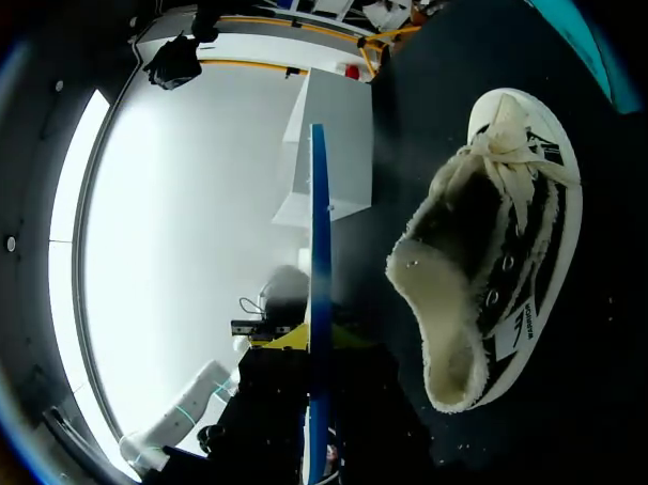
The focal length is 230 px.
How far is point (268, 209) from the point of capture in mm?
1533

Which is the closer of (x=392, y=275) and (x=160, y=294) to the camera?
(x=392, y=275)

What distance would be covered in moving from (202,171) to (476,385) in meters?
1.71

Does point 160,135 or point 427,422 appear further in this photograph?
point 160,135

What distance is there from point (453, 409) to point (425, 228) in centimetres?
14.3

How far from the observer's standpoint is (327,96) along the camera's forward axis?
1.220ft

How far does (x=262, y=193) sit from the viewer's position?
1.52 metres

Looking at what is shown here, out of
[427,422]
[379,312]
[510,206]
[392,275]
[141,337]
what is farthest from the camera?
[141,337]

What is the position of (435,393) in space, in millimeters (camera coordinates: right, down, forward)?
(89, 120, 133)

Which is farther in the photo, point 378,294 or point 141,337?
point 141,337

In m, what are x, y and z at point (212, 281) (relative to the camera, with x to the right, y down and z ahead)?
(-0.762, 0.265, 1.396)

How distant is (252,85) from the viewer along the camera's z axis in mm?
1484

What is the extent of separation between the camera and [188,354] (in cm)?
129.5

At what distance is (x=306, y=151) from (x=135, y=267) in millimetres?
1635

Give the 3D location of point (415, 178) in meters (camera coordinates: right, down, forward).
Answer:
(0.121, -0.085, 0.275)

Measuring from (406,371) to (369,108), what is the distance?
46.8 centimetres

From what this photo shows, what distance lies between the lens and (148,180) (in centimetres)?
125.5

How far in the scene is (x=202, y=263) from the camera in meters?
1.38

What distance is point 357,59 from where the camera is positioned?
1.62 meters

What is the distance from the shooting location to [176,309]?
130.2cm

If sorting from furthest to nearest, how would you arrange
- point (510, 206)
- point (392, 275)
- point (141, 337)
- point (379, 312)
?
point (141, 337)
point (379, 312)
point (392, 275)
point (510, 206)

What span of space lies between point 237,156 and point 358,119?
1325mm

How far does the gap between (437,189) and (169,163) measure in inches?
69.81
